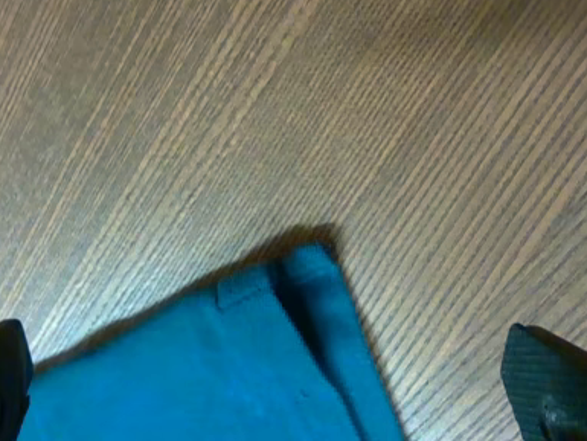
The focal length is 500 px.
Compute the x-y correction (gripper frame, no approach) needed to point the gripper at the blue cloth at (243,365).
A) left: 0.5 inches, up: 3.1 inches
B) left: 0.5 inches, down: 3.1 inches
B) left: 0.5 inches, down: 3.1 inches
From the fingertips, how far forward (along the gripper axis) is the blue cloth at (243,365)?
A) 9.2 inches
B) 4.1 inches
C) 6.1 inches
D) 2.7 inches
D) 2.7 inches
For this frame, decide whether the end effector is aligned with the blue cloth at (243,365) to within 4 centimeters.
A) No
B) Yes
A) No
